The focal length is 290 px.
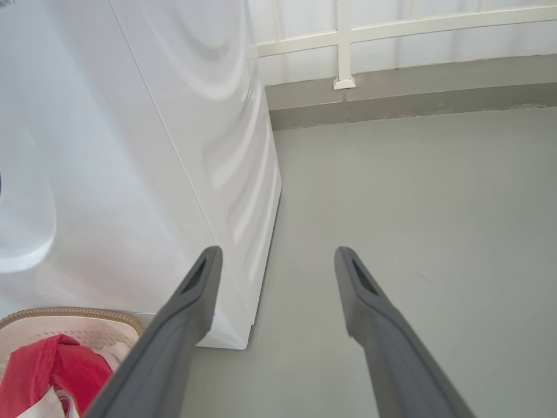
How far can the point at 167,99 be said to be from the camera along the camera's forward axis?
25.8cm

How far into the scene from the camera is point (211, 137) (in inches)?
13.61

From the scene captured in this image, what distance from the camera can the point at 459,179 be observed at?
0.720 meters

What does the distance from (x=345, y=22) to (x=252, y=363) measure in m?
1.033

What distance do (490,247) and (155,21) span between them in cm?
64.3

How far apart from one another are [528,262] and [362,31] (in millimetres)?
856

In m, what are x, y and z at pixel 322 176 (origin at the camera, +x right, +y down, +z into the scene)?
(0.123, -0.091, 0.827)

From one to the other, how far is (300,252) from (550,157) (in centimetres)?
68.9

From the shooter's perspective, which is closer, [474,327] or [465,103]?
[474,327]

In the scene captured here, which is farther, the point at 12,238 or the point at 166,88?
the point at 12,238

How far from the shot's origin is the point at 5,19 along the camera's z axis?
158mm

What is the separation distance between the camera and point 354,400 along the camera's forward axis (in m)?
0.385

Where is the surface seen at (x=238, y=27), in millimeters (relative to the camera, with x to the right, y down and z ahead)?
(-65, -290, 476)

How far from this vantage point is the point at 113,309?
0.386 metres

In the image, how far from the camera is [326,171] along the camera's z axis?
837mm

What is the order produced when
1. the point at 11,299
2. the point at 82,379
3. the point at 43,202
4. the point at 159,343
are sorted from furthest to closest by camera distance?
the point at 11,299 > the point at 82,379 > the point at 43,202 > the point at 159,343

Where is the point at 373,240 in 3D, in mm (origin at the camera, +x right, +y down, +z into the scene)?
(204, 68, 614)

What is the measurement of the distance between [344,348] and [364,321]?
16.60 inches

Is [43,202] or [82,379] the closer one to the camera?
[43,202]

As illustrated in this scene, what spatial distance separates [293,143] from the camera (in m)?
0.995

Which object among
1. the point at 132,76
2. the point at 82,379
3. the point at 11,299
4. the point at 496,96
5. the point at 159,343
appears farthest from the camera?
the point at 496,96

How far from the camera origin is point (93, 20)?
18.0cm

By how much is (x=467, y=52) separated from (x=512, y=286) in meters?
0.995
